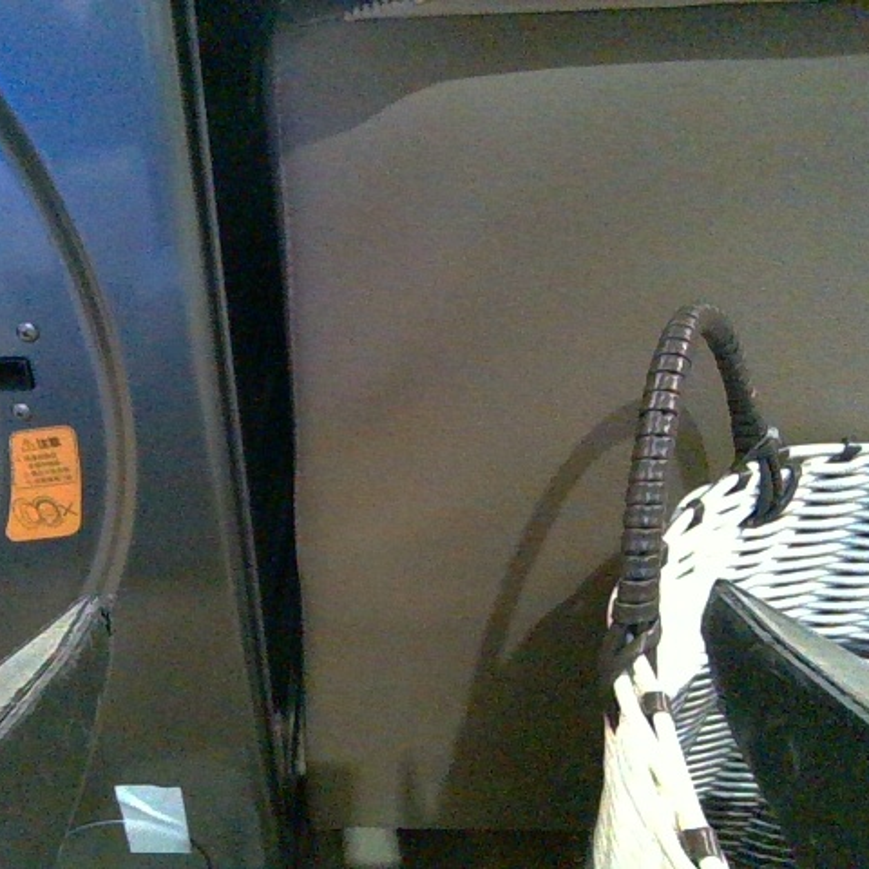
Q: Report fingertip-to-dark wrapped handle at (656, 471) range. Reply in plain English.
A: From the end effector fingertips to the dark wrapped handle at (656, 471) it is 0.133 metres.
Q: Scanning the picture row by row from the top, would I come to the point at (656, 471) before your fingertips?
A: Yes.
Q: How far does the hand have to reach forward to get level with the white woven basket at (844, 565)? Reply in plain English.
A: The gripper's remaining advance to be level with the white woven basket at (844, 565) is 0.191 metres.
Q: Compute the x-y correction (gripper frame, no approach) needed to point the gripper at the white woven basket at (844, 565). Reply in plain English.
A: Aligning the claw with the white woven basket at (844, 565) in the gripper's own frame takes 0.237 metres to the right and 0.152 metres down.
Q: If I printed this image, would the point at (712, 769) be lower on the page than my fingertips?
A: Yes.
